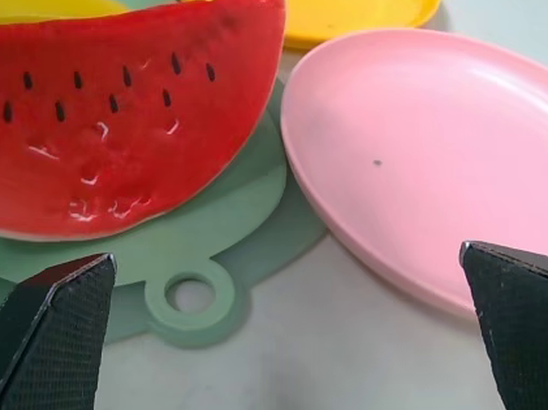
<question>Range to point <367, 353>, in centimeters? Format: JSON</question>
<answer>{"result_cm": 19.0}</answer>
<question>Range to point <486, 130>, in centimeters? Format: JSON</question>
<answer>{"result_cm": 29.0}</answer>
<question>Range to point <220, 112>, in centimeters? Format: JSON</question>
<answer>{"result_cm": 20.6}</answer>
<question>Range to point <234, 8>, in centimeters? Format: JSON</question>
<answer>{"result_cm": 19.7}</answer>
